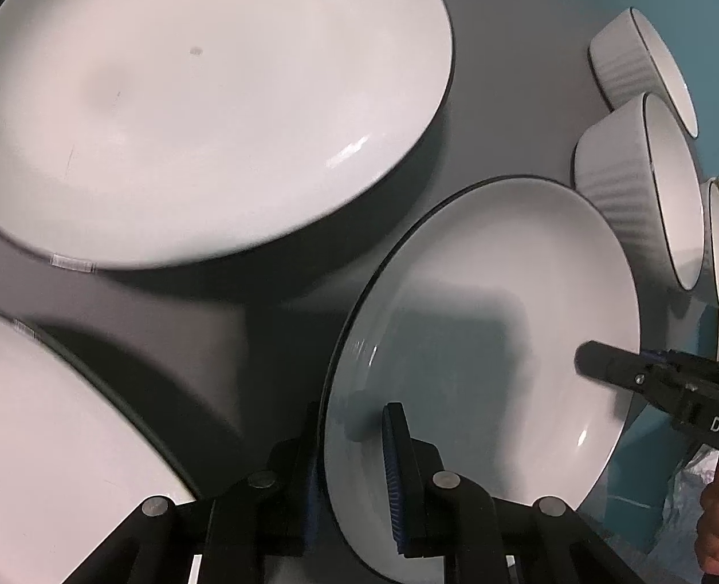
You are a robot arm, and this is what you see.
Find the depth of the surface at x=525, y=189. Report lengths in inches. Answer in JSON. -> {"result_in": 4.0}
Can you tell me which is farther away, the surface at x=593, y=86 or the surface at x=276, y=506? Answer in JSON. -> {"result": "surface at x=593, y=86"}
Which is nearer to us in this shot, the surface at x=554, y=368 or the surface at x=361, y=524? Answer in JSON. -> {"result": "surface at x=361, y=524"}
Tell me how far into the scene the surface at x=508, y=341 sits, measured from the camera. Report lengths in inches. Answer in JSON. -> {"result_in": 5.0}
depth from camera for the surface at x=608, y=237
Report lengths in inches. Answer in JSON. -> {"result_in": 4.5}
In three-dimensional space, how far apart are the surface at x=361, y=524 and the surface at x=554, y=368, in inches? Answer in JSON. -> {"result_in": 4.2}
